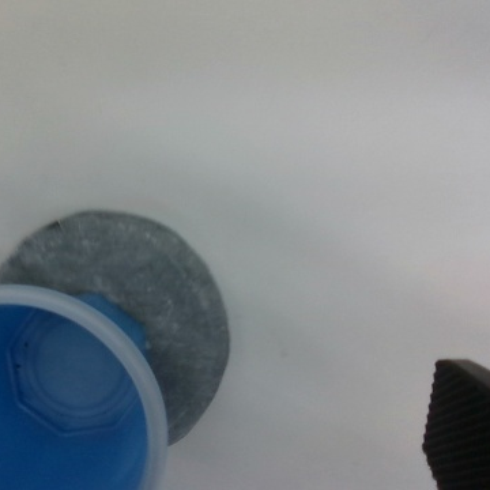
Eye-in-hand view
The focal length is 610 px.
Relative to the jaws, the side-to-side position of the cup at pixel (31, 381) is 5.5 centimeters to the left.
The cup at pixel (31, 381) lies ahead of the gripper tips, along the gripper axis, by 9.0 centimeters.
